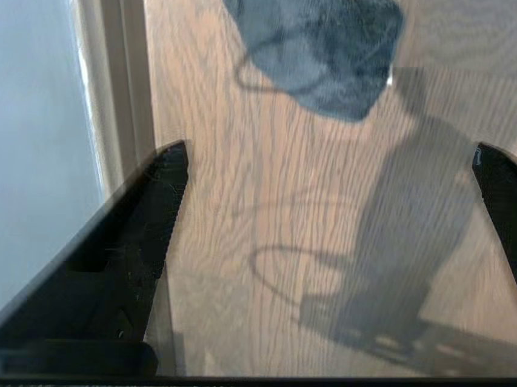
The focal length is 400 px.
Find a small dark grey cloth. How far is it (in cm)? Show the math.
Location: (319, 33)
Opposite edges: (241, 36), (398, 36)
Span in pixels = 398 - 241 = 157 px
Actual span ~ 12.4 cm
Distance = focal length * actual span / span in pixels = 400 * 12.4 / 157 = 31.6 cm
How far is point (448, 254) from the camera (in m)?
0.423
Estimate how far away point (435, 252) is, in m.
0.425
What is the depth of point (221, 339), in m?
0.590
